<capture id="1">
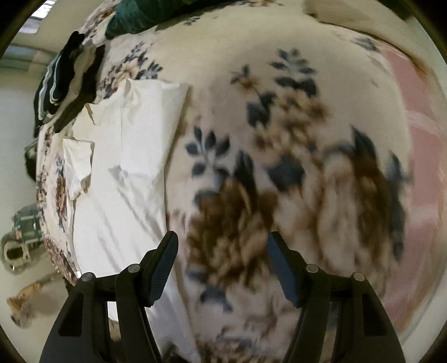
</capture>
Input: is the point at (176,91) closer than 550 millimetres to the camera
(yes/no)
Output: yes
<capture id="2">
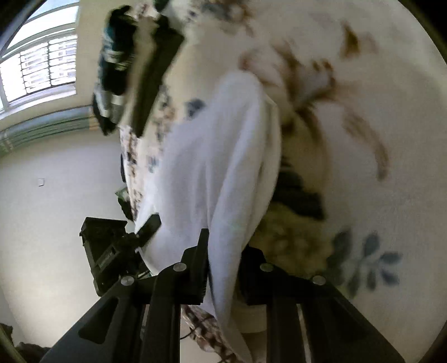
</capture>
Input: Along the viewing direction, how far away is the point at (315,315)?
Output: 46 millimetres
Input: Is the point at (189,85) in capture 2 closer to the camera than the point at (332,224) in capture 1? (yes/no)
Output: no
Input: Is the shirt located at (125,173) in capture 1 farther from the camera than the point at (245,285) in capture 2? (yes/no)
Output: yes
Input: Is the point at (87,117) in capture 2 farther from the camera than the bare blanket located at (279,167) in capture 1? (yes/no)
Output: yes
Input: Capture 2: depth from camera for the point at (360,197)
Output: 85 millimetres
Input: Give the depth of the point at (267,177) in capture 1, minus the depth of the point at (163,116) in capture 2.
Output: -126 millimetres
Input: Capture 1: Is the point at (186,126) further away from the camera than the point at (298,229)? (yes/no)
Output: yes
